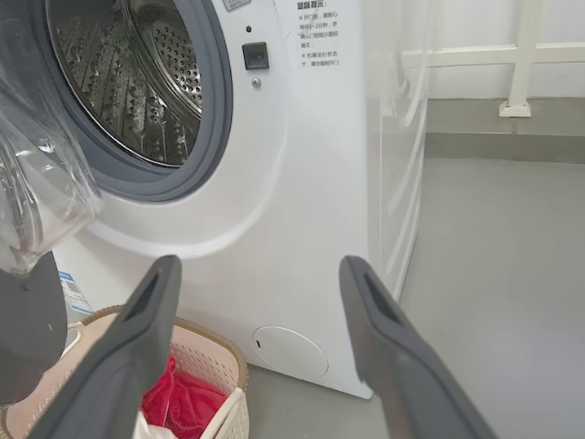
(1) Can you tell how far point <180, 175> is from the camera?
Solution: around 45.1 cm
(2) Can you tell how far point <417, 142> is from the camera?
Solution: around 64.4 cm
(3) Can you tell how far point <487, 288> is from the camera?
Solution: around 73.8 cm
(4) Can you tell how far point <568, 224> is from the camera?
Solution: around 85.9 cm
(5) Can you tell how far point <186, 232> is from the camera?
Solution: around 50.9 cm
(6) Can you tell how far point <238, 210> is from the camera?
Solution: around 44.8 cm
